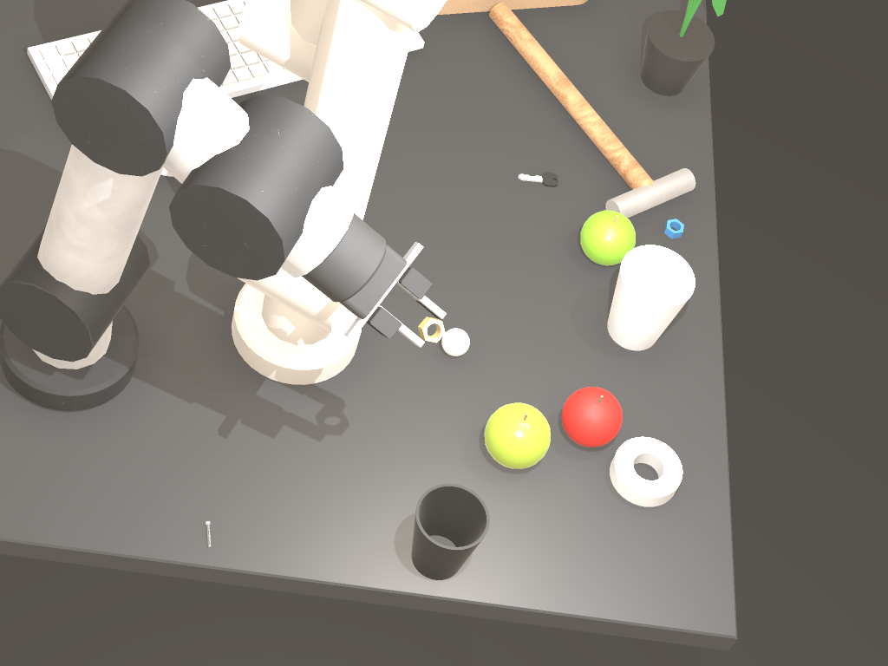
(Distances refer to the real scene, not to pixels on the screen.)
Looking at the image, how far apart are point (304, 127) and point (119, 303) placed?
1.133ft

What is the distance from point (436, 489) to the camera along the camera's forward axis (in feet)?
5.856

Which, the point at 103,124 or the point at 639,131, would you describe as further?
the point at 639,131

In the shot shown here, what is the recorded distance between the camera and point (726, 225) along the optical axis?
3433mm

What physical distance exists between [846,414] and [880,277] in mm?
325

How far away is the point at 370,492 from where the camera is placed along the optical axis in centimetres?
186.2

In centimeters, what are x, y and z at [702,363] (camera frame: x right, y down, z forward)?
(27.7, 3.3, 203.3)

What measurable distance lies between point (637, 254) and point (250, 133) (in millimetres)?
602

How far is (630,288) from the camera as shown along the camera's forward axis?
6.651 ft

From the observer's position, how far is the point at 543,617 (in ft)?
6.010

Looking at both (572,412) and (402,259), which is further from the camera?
(572,412)

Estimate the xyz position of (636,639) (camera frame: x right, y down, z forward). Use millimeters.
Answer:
(294, 470, 2909)

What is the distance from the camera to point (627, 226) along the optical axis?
2.053 meters

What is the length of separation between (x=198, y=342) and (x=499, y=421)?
31.8 cm

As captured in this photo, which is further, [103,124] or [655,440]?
[655,440]

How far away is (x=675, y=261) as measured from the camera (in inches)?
78.32

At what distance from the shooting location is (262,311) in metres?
1.910
